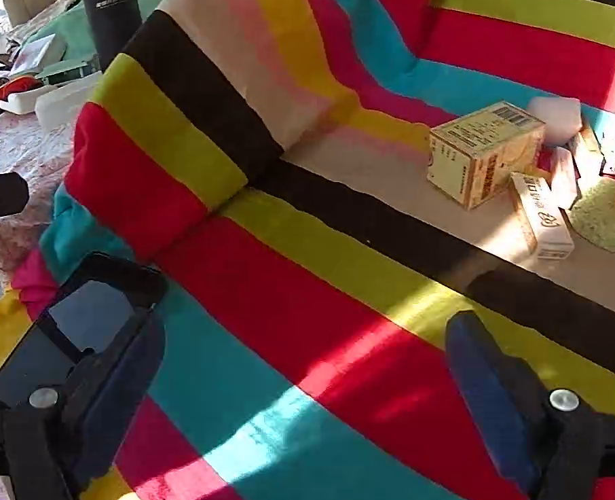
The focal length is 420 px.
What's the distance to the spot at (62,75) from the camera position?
around 41.1 centimeters
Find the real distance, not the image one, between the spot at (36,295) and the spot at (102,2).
around 30.3 centimeters
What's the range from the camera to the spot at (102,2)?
around 34.2 centimeters
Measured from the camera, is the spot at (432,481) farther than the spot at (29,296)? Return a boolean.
false
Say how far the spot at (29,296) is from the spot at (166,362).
around 13.0 centimeters
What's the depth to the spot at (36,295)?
around 26.1 centimeters
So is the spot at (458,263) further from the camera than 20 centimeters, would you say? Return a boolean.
true
